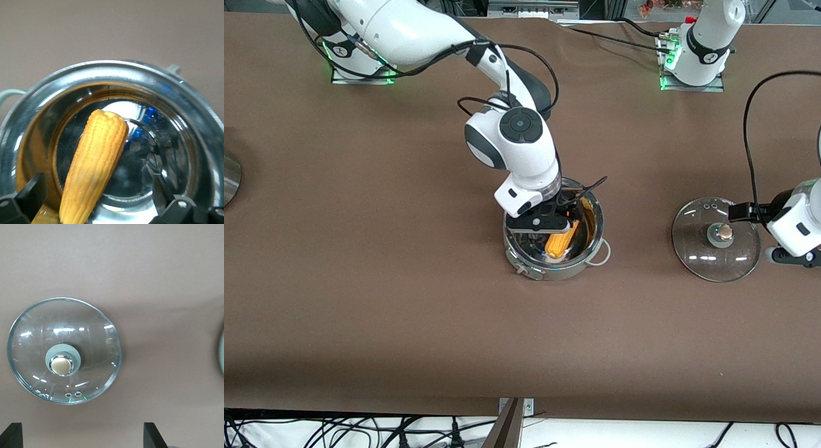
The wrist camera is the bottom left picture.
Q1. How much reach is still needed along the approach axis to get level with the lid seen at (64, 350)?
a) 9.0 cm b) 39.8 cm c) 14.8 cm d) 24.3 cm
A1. d) 24.3 cm

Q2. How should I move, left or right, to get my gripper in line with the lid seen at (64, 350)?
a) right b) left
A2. b) left

